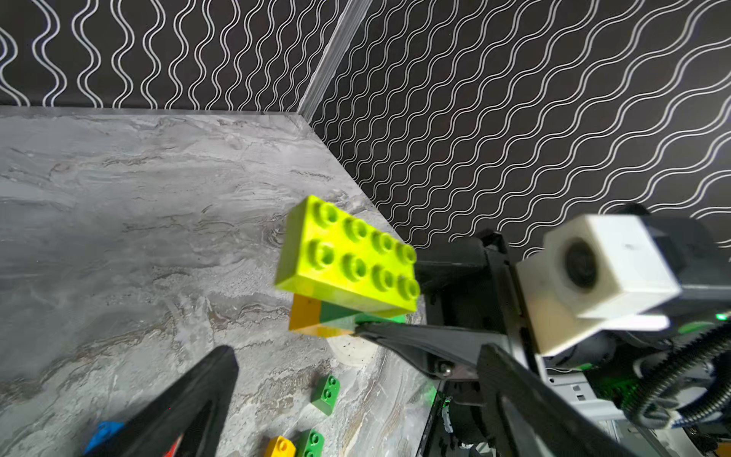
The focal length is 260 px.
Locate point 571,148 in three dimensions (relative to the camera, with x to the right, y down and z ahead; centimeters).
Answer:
(41.3, -12.4, 49.7)

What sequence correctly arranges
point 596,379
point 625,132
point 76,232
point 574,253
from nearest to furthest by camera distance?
point 574,253
point 596,379
point 76,232
point 625,132

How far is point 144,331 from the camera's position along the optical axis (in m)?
0.294

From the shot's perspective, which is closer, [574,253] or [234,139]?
[574,253]

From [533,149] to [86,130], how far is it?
2.588ft

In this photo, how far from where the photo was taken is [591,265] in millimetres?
102

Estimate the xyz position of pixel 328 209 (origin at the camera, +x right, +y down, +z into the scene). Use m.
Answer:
(-0.012, -0.003, 0.102)

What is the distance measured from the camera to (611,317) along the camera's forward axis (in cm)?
10.4

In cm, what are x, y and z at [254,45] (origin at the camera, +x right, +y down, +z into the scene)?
(-22.9, -34.9, 55.8)

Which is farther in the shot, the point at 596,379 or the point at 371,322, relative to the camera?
the point at 596,379

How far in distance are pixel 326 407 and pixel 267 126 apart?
0.582 meters

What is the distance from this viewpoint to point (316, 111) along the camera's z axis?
32.44 inches

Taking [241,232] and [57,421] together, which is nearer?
[57,421]

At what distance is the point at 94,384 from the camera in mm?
251

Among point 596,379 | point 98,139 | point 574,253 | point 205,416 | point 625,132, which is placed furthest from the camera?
point 625,132

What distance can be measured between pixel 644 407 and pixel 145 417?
30.2 cm

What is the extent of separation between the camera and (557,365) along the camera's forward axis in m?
0.184

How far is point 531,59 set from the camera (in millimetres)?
493

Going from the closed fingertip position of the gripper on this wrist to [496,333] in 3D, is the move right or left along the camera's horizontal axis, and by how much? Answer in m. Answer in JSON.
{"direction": "right", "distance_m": 0.076}

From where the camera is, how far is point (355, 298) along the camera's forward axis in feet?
0.341

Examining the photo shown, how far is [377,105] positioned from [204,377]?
714 millimetres

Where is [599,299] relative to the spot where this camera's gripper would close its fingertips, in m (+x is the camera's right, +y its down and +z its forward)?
(0.093, -0.020, 0.003)

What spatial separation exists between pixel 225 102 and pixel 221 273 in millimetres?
422

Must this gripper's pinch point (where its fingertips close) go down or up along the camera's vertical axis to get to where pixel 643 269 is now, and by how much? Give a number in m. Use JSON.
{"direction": "up", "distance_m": 0.033}

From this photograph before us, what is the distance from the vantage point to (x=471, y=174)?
61.6 cm

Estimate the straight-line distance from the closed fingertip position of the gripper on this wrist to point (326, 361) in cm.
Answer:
34.5

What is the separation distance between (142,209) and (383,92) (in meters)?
0.575
